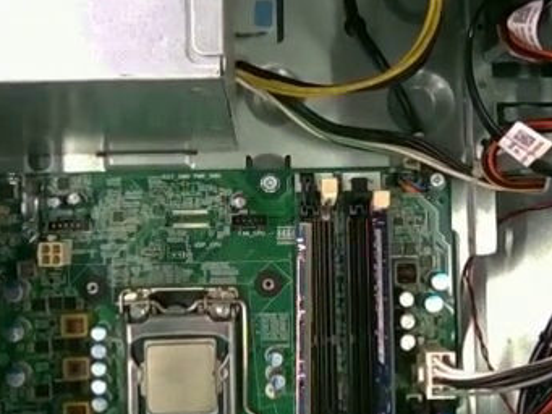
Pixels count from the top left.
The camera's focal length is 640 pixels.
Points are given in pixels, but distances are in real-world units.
the spot at pixel (551, 130) to the spot at pixel (72, 71) dist ... 170 millimeters.
more remote of the spot at pixel (551, 130) and the spot at pixel (316, 143) ... The spot at pixel (316, 143).
distance camera to the spot at pixel (161, 94) ... 153 millimeters.
the spot at pixel (382, 139) distance from viewpoint ... 278 millimeters.
the spot at pixel (526, 401) vs the spot at pixel (72, 71) nearer ... The spot at pixel (72, 71).
the spot at pixel (211, 15) depth (from camera) ... 135 millimeters.
